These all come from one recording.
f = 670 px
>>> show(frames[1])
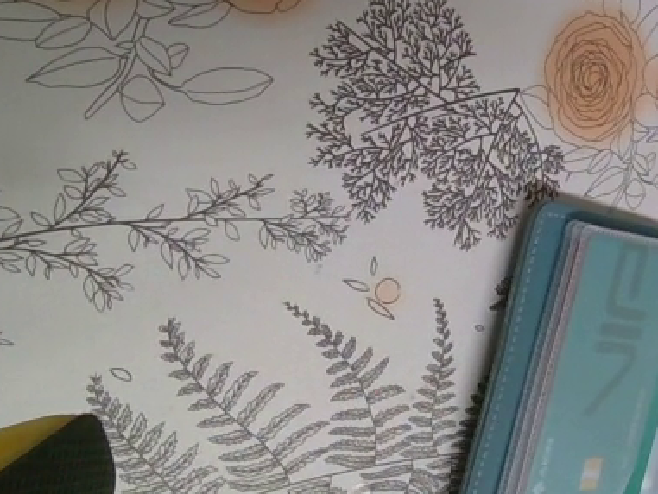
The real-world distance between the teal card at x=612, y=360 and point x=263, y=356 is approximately 11.0 cm.
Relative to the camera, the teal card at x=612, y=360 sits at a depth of 20.6 cm.
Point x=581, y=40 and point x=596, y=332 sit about 8.9 cm from each other.
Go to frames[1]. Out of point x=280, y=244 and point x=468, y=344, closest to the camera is point x=280, y=244.
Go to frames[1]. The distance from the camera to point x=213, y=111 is 15.7 cm.
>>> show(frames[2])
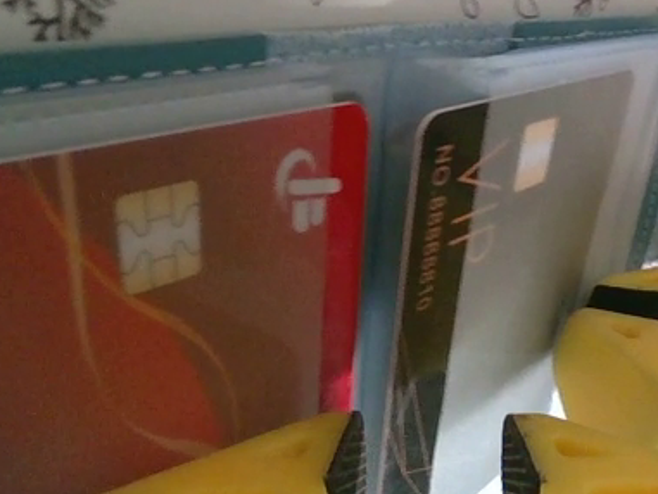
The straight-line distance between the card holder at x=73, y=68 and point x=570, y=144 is 7.3 cm.
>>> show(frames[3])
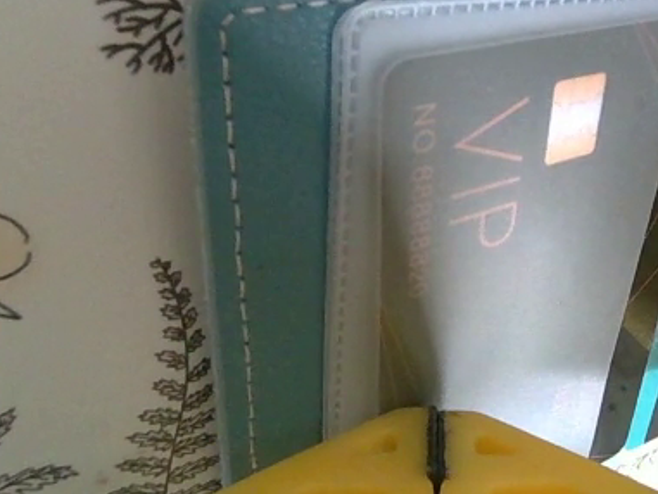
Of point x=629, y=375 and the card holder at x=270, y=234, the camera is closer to the card holder at x=270, y=234.
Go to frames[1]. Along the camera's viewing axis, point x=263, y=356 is 17.5 cm out.
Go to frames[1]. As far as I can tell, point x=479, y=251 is 19.1 cm from the camera.
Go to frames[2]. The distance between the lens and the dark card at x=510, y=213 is 9.8 cm.
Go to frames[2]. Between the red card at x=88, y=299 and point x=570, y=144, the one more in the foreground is the red card at x=88, y=299.
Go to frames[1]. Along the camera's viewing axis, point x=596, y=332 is 20.1 cm out.
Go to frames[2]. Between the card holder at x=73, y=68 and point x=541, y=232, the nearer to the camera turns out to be the card holder at x=73, y=68.
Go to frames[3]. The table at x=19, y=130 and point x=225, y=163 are 1.8 cm apart.
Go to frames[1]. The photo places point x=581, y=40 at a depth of 18.8 cm.
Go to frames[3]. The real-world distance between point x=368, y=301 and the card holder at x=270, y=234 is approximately 1.6 cm.
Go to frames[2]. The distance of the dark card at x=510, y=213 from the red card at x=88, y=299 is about 6.0 cm.
